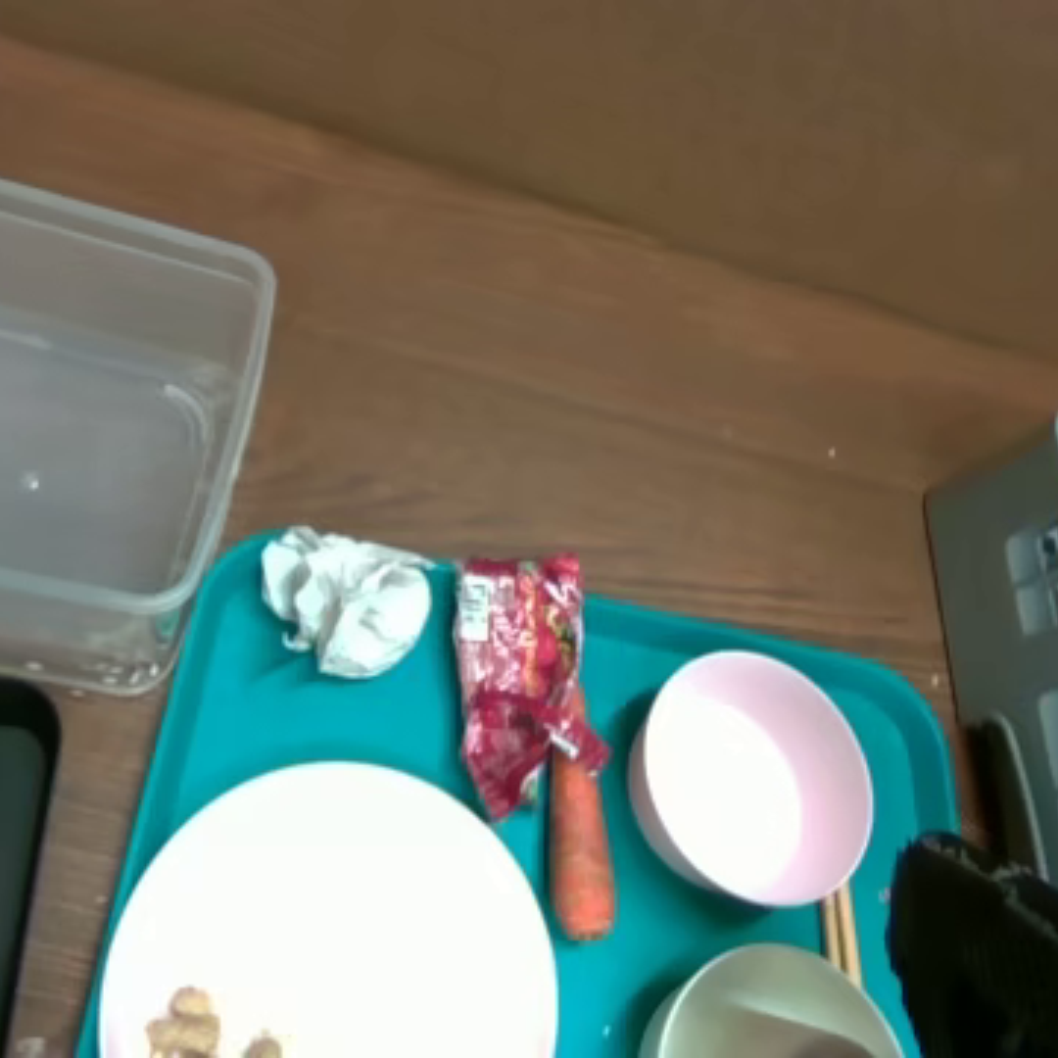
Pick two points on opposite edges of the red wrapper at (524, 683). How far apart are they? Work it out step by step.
Actual size ≈ 10.7 cm
Edges: (506, 563), (539, 781)
Size in pixels = √((539 − 506)² + (781 − 563)²) = 220 px
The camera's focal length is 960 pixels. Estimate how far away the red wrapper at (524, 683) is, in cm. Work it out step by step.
Depth = focal length × actual size ÷ size in pixels = 960 × 10.7 ÷ 220 = 46.7 cm
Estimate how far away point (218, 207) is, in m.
0.59
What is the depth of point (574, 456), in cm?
56.9
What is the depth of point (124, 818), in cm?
41.5
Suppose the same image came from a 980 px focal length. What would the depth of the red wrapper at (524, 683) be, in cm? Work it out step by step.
Depth = focal length × actual size ÷ size in pixels = 980 × 10.7 ÷ 220 = 47.7 cm
